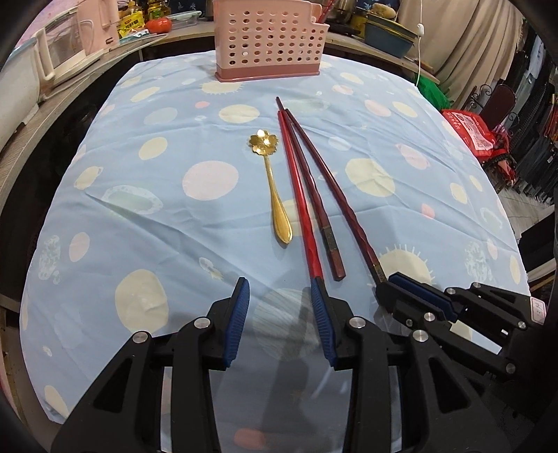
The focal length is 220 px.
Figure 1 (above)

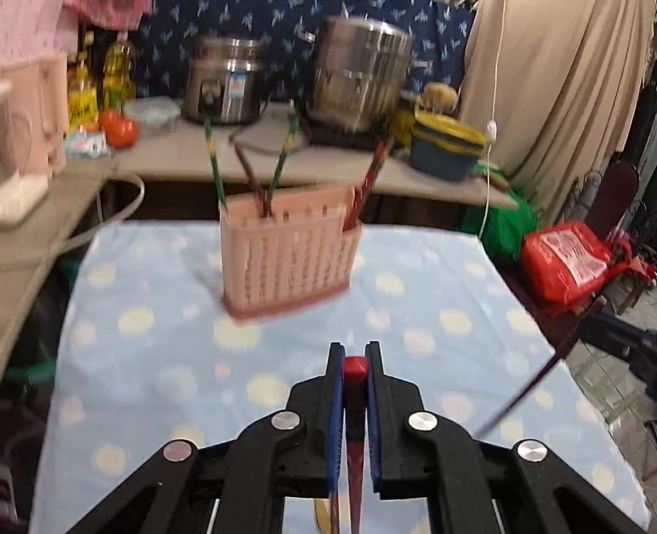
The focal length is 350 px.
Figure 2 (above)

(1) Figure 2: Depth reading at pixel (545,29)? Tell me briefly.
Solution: The depth is 905 mm.
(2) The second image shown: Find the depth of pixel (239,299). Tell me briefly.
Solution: 433 mm from the camera.
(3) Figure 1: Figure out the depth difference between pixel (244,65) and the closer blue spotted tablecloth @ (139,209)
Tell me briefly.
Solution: Roughly 107 mm.
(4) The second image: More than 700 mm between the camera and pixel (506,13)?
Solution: Yes.
